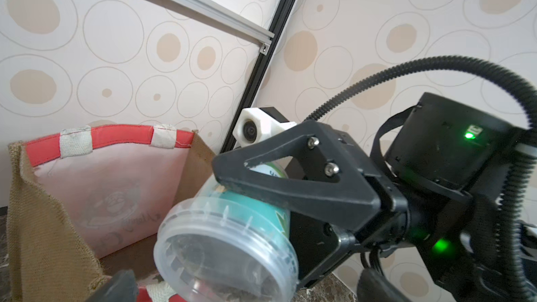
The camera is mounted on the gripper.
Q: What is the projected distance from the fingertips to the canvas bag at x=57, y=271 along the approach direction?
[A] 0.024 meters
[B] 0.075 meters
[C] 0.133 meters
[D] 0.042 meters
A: B
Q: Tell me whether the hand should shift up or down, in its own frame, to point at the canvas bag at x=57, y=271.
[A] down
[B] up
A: A
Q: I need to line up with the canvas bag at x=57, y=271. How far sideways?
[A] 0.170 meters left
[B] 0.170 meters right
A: A
